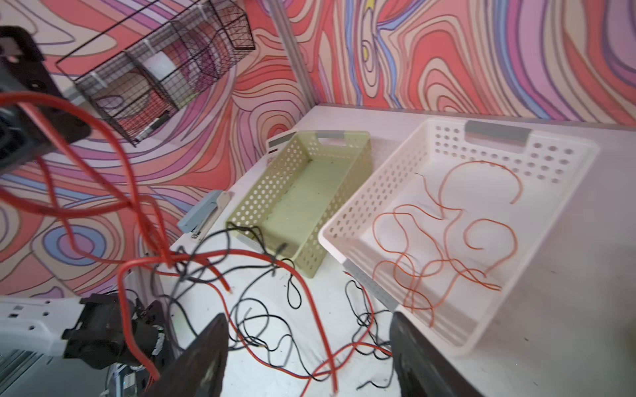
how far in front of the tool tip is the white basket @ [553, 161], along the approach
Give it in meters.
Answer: 0.218m
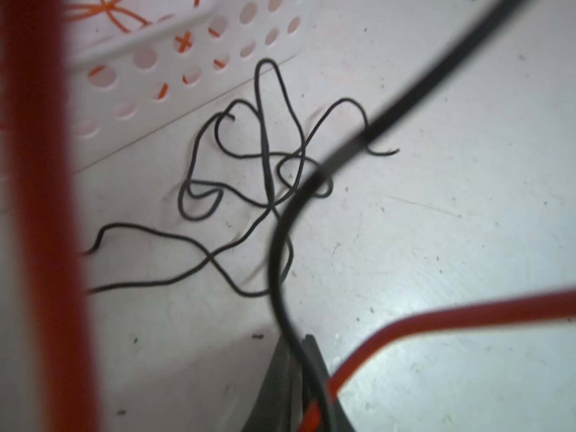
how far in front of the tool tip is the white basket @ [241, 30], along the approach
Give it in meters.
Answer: 0.059m
